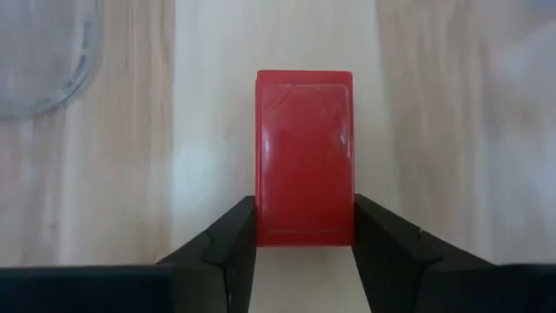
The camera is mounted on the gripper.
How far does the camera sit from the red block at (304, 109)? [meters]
0.097m.
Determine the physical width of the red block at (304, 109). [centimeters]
3.3cm.
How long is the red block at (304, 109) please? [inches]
2.3in.
